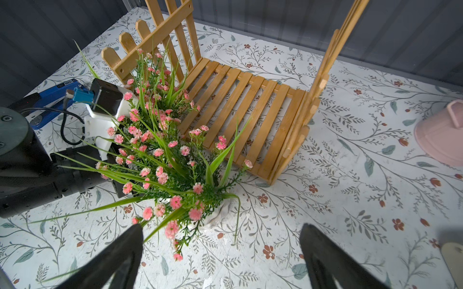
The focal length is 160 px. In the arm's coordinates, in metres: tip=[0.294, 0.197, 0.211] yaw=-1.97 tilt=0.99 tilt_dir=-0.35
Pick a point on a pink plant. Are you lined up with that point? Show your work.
Pink plant: at (176, 200)
Where the gripper would land if it went straight down: (235, 240)
Offset right in the picture ≈ -0.048 m
Offset up in the picture ≈ 0.027 m
Picture right, in the arm's axes = (cos(yaw), sin(yaw)) = (cos(-1.97), sin(-1.97)) = (-0.389, -0.921)
Picture up, in the arm's axes = (-sin(yaw), cos(yaw)) = (0.921, -0.389)
Move = offset right × picture right + offset up × picture up = -0.048 × (-0.389, -0.921) + 0.027 × (0.921, -0.389) = (0.044, 0.034) m
Goal = tip + move = (0.294, 0.197) + (0.044, 0.034) = (0.338, 0.231) m
Length of the move = √(0.044² + 0.034²) = 0.056 m
Lined up (within 0.02 m)? 0.056 ≥ 0.02, so no
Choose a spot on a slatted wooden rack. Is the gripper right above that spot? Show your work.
Slatted wooden rack: at (179, 15)
Where the gripper would land if it went straight down: (235, 240)
Offset right in the picture ≈ -0.099 m
Offset up in the picture ≈ 0.362 m
Picture right, in the arm's axes = (cos(yaw), sin(yaw)) = (cos(-1.97), sin(-1.97)) = (-0.389, -0.921)
Picture up, in the arm's axes = (-sin(yaw), cos(yaw)) = (0.921, -0.389)
Move = offset right × picture right + offset up × picture up = -0.099 × (-0.389, -0.921) + 0.362 × (0.921, -0.389) = (0.372, -0.050) m
Goal = tip + move = (0.294, 0.197) + (0.372, -0.050) = (0.666, 0.147) m
Length of the move = √(0.372² + (-0.050)²) = 0.375 m
Lined up (within 0.02 m)? 0.375 ≥ 0.02, so no
